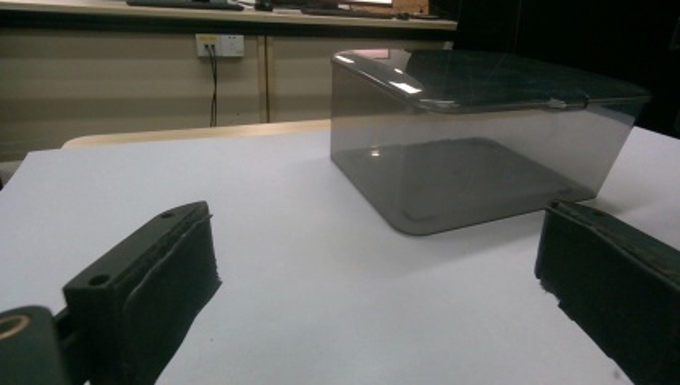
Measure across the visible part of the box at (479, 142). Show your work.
Real size ≈ 25.4 cm
Edge pixels: (331, 142), (624, 142)
Size in pixels = 624 − 331 = 293 px
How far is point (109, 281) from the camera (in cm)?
5.6
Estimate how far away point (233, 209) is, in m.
0.266
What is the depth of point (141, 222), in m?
0.244
